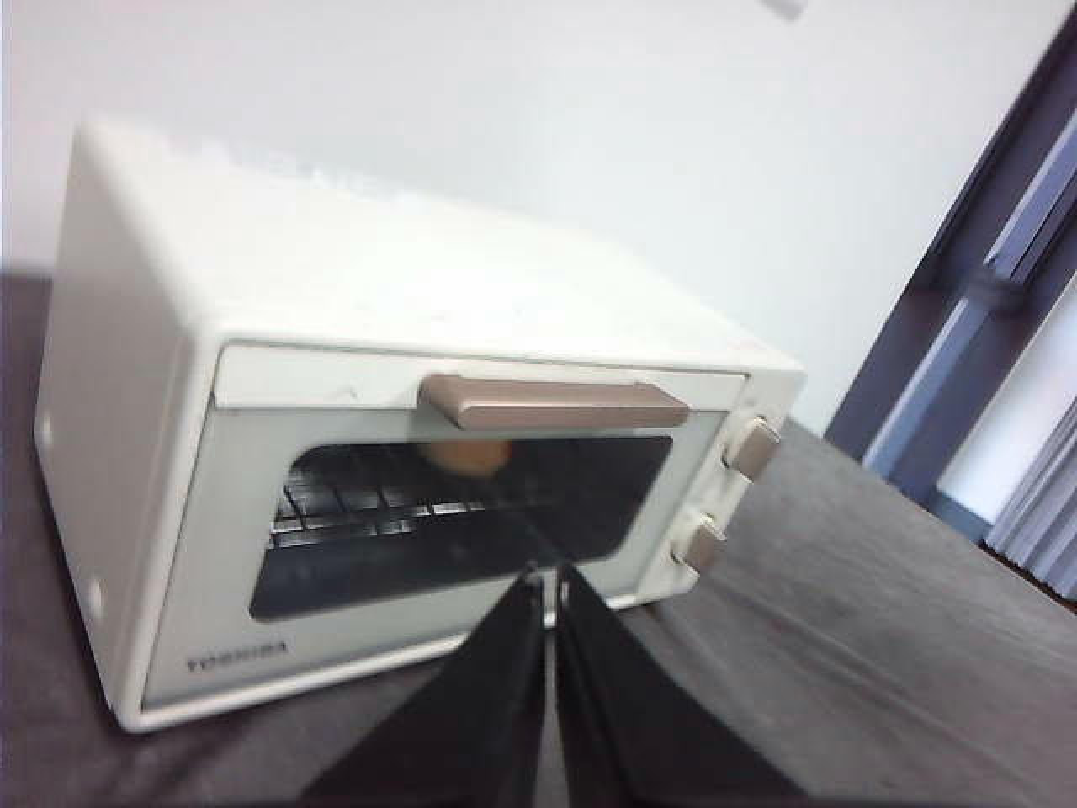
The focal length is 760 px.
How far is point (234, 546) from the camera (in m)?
0.287
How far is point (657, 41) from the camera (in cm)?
91.2
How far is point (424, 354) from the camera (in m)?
0.285
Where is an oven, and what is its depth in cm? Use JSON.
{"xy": [406, 423], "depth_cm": 29.8}
